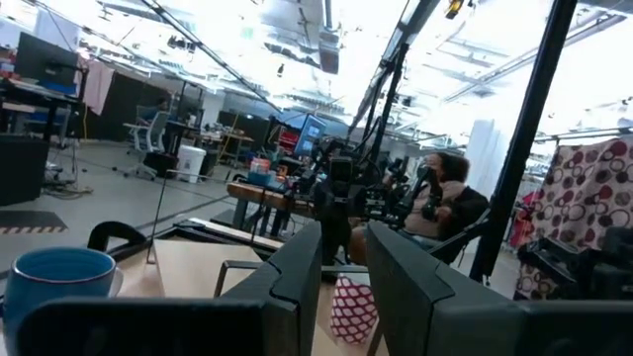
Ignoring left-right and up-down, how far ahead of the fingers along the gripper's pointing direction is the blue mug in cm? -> 20.0 cm
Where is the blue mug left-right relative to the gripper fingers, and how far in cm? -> left 30.2 cm
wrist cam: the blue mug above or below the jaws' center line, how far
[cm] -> down 16.1 cm
